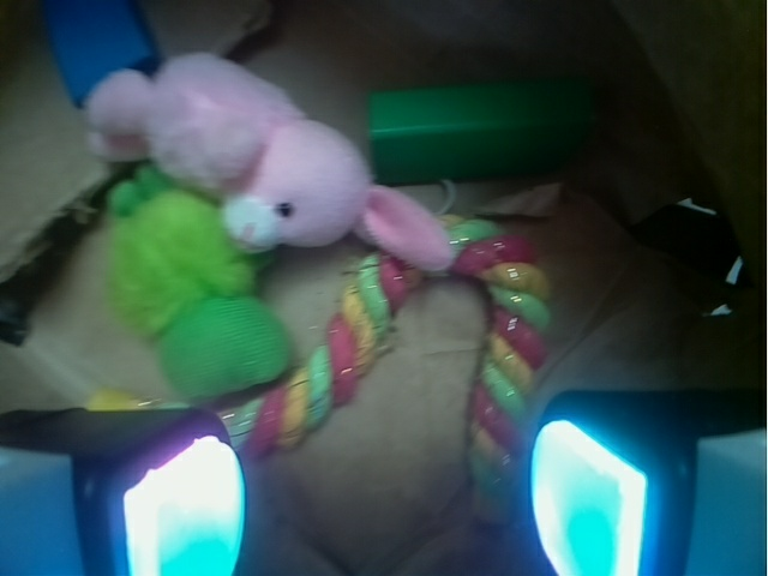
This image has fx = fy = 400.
### If you stuck a marker halfway between the pink plush bunny and the pink plush ear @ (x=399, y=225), which side of the marker would the pink plush ear be on, left or right? Answer in JSON.
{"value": "right"}

### One person says the pink plush bunny is left of the green block @ (x=510, y=129) in the camera view; another says right. Which word did the mistaken person use: left or right? Answer in JSON.
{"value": "right"}

